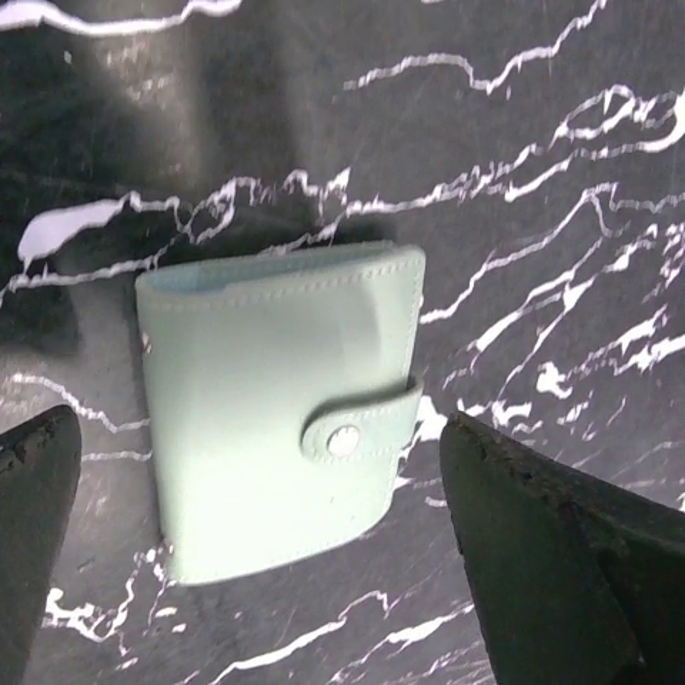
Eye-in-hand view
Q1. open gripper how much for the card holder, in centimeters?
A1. 7.8

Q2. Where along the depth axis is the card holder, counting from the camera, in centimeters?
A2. 15.6

